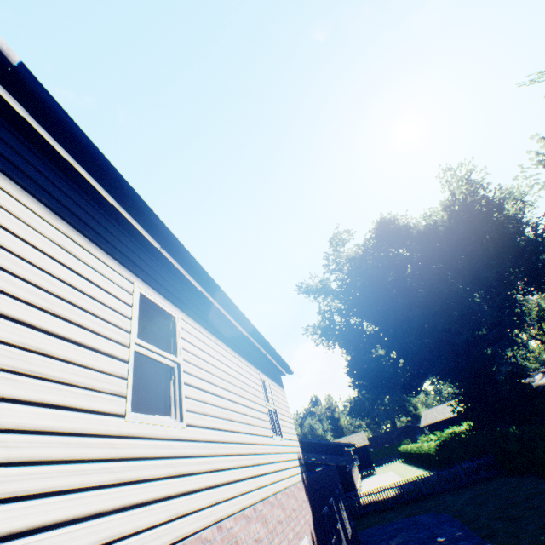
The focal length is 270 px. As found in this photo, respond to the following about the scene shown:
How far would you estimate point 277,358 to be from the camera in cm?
891

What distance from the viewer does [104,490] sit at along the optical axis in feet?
6.66

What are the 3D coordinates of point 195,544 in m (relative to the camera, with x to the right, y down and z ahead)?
(-0.77, 2.73, 2.73)

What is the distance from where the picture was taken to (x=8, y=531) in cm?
145

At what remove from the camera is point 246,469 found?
14.7 ft

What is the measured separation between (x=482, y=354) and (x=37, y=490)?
3685 centimetres

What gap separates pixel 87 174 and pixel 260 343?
576 cm

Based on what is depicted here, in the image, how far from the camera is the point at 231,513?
11.7ft

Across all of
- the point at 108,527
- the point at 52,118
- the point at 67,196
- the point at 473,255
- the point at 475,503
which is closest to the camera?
the point at 108,527

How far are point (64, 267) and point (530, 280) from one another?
39566mm

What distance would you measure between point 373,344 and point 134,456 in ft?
109

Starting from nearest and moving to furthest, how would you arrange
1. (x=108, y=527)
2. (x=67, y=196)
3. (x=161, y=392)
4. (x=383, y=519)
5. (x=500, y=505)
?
(x=108, y=527), (x=67, y=196), (x=161, y=392), (x=500, y=505), (x=383, y=519)

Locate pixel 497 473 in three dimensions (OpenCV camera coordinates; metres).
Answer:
(15.95, 14.26, 19.30)

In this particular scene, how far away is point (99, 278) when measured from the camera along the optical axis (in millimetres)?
2807

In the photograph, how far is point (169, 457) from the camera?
9.27 ft

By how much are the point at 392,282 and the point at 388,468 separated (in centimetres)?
4005

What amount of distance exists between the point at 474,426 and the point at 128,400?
3598cm

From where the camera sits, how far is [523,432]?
17922 mm

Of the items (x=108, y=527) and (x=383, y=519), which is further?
(x=383, y=519)

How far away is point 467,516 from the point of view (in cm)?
1326

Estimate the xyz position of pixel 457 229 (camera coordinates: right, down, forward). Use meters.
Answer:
(18.76, -4.35, 27.59)

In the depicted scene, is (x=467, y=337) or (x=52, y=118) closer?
(x=52, y=118)
